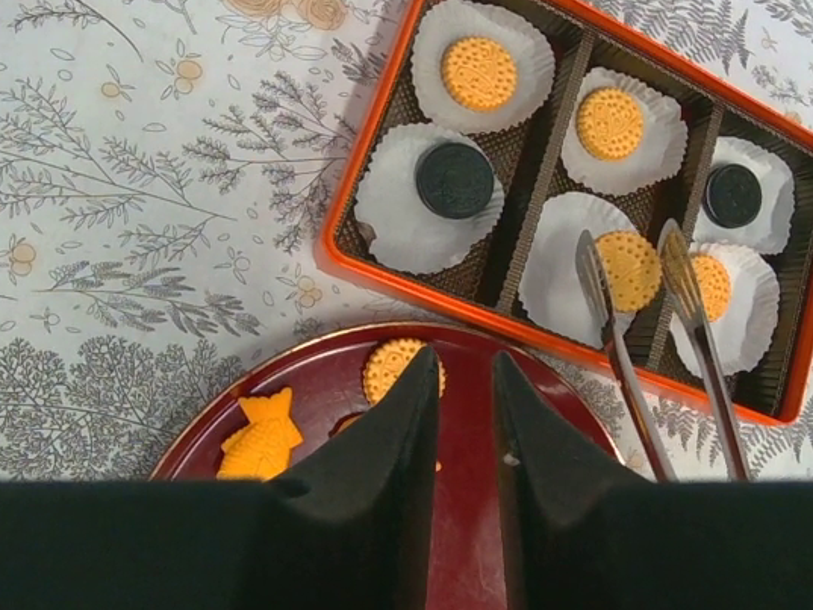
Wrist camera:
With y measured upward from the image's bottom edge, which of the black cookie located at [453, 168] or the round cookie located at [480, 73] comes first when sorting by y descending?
the round cookie
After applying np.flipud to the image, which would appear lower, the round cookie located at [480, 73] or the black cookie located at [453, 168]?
the round cookie
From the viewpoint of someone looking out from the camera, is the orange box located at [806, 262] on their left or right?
right
